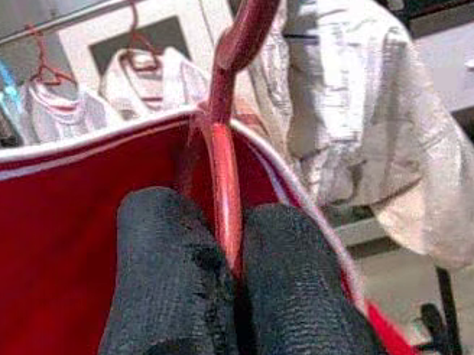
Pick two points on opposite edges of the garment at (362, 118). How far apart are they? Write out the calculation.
Physical size ≈ 47.4 cm
Endpoints: (296, 11), (455, 268)
Apparent size = sqrt((455 - 296)^2 + (268 - 11)^2) = 302 px
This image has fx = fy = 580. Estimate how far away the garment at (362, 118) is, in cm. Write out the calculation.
Depth = focal length * physical size / apparent size = 580 * 47.4 / 302 = 91.0 cm
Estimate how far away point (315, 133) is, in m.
1.004
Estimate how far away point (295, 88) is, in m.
0.983
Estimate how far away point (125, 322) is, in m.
0.064
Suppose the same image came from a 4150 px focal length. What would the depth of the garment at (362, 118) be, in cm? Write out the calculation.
Depth = focal length * physical size / apparent size = 4150 * 47.4 / 302 = 651.4 cm
